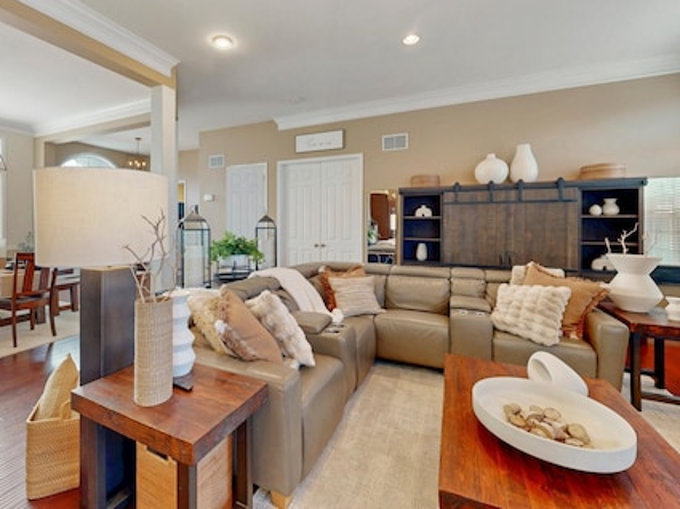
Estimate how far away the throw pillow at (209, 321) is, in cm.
190.0
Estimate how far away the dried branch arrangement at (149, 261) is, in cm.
130.6
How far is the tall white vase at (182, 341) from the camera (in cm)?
145.1
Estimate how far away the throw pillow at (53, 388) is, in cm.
168.0
